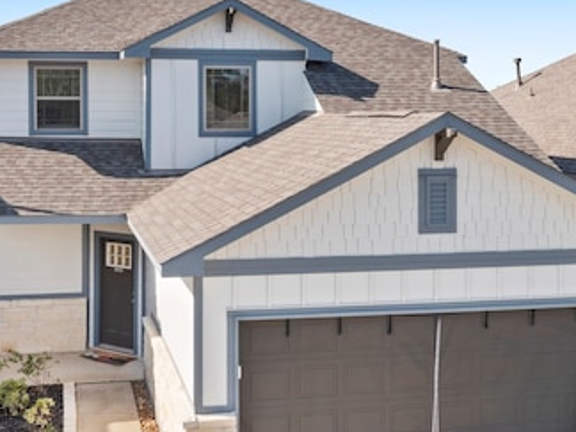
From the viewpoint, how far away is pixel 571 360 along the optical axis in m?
9.65

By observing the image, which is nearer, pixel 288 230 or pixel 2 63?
pixel 288 230

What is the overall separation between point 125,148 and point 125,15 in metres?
3.08

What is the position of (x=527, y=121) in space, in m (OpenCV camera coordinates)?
(6.13, -2.43, 20.83)

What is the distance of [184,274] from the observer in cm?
814

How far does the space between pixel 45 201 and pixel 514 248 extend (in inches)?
300

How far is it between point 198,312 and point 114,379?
5.15 metres

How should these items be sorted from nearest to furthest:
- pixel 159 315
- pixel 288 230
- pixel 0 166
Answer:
pixel 288 230
pixel 159 315
pixel 0 166

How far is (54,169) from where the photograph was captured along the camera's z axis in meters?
14.0

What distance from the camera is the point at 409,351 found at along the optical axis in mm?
9153

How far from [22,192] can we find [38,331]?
257 cm

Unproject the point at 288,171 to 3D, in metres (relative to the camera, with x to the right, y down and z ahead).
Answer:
(0.01, -0.55, 9.81)

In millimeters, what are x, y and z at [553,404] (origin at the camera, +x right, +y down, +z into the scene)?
(3129, 2222, 9621)

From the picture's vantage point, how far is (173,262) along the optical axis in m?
8.10

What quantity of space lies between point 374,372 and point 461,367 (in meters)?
1.06

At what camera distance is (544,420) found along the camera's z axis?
31.5 ft

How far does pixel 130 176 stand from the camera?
14065 mm

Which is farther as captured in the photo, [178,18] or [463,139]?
[178,18]

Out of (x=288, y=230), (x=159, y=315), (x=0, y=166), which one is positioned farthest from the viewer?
(x=0, y=166)

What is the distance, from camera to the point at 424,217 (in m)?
8.90

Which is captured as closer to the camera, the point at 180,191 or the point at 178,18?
the point at 180,191

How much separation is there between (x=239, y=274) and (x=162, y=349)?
2673 mm

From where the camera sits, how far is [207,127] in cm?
1468
